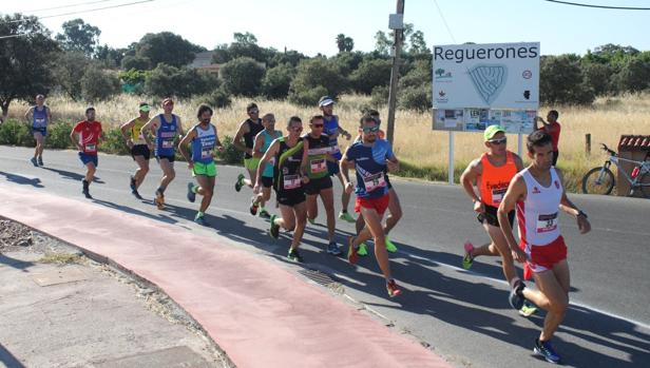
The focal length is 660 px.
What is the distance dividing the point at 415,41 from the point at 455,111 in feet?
211

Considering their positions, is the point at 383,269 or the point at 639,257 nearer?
the point at 383,269

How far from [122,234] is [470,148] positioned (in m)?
13.6

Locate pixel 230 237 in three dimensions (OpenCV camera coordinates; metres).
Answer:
(-1.35, 0.77, 9.47)

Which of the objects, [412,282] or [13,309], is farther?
[412,282]

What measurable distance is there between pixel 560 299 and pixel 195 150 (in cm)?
662

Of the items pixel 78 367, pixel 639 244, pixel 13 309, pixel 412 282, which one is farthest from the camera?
pixel 639 244

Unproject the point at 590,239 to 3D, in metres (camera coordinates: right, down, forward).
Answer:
(3.72, 0.78, 9.27)

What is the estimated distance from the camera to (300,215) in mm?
7949

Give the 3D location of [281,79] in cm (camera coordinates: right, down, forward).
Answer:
(-369, -880, 5569)

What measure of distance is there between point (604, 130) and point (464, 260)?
17.7 m

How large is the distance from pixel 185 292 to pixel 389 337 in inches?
85.7

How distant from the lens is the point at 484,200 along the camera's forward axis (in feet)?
20.9

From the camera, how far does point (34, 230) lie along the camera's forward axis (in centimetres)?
941

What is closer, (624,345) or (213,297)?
(624,345)

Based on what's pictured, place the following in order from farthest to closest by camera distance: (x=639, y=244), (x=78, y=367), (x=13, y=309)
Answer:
(x=639, y=244) → (x=13, y=309) → (x=78, y=367)

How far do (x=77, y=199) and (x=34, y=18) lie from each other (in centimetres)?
3640

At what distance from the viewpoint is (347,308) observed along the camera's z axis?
6.05 m

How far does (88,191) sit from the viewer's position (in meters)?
13.0

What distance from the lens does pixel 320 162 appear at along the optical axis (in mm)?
8422

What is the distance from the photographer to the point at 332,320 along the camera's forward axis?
573 centimetres

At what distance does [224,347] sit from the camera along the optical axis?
197 inches

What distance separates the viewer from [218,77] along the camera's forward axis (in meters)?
59.9
